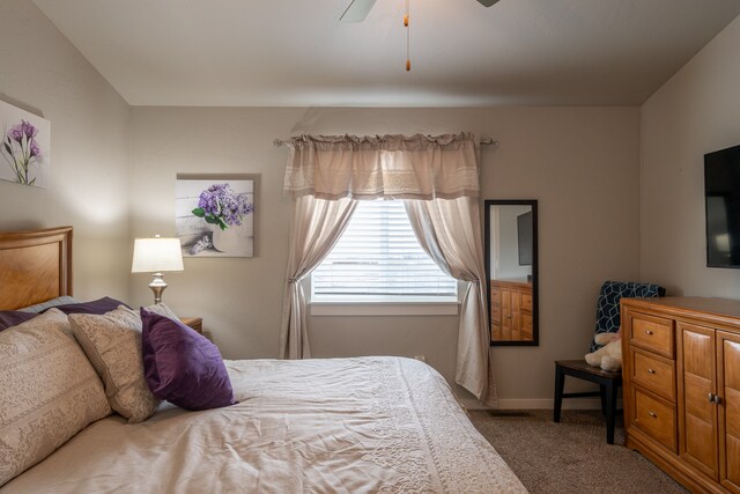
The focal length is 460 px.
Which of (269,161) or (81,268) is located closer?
(81,268)

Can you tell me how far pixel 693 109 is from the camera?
3219 mm

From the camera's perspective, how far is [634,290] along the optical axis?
344 centimetres

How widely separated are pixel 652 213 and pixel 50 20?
4.44 metres

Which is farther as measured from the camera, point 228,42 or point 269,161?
point 269,161

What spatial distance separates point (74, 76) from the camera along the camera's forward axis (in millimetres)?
3070

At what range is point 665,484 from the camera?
2584 millimetres

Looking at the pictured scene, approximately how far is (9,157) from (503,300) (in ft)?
11.3

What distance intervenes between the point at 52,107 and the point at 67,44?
480mm

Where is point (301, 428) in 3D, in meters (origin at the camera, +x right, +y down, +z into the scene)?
(-0.24, 0.62, 1.59)

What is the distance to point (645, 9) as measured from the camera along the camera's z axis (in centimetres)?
277

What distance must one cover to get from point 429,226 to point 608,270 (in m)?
1.55

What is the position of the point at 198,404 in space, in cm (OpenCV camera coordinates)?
(-66, 60, 177)

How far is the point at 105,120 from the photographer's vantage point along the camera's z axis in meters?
3.43

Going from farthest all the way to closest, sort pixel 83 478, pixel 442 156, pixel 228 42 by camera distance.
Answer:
pixel 442 156 → pixel 228 42 → pixel 83 478

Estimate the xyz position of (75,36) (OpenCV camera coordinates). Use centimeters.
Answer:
(-190, -136, 299)

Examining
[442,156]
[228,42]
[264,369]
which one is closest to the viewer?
[264,369]

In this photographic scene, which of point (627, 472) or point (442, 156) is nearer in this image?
point (627, 472)

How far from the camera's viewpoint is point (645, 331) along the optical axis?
2.83 meters

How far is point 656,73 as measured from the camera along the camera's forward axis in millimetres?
3400

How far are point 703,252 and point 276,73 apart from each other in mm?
3203

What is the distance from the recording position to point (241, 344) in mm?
3793

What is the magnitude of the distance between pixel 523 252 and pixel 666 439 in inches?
64.5
